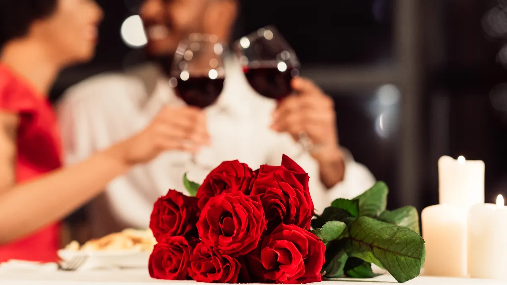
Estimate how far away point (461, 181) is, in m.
1.544
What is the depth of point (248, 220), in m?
1.398
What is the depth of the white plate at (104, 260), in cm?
162.6
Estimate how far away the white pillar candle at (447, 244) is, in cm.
152.4
